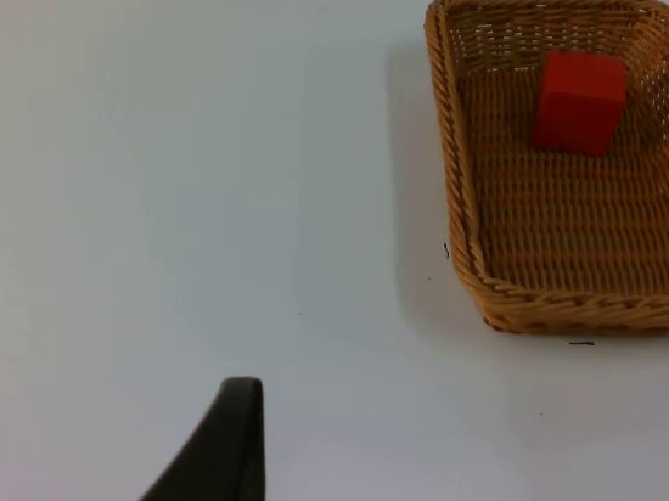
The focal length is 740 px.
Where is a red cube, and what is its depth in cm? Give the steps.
Location: (584, 84)
Edge pixels: (574, 153), (588, 54)
Apparent span = sqrt((588 - 574)^2 + (153 - 54)^2) = 100 px
Actual span: about 6.8 cm
Distance from the camera = focal length * actual span / apparent span = 740 * 6.8 / 100 = 50.3 cm
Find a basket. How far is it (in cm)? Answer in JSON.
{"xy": [560, 236], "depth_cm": 48.6}
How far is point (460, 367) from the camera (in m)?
0.44
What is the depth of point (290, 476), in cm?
40.4
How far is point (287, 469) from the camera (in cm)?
40.6
